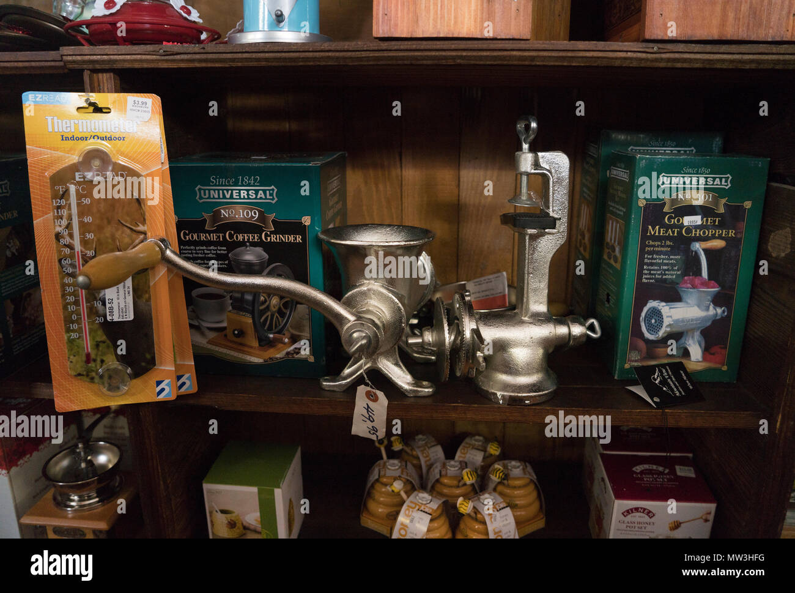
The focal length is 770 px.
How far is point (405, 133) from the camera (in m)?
0.828
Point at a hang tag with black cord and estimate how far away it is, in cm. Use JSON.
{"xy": [666, 385], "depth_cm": 68.9}
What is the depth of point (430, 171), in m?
0.835
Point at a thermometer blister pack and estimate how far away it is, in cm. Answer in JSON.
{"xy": [92, 224], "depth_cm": 64.3}
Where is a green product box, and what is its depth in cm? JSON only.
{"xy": [679, 259], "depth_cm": 68.9}
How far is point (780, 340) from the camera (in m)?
0.654
